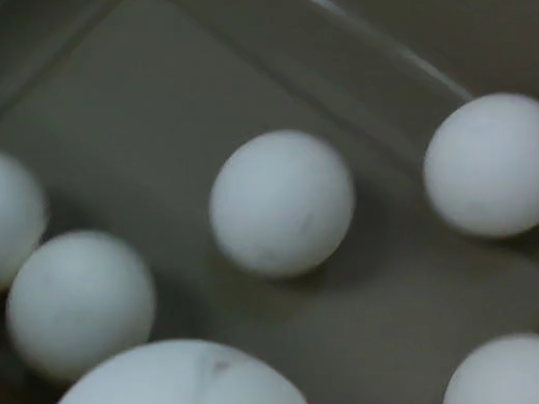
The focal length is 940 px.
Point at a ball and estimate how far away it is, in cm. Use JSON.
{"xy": [282, 193], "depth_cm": 25.7}
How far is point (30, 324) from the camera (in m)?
0.246
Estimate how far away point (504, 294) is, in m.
0.281
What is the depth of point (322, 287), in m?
0.281
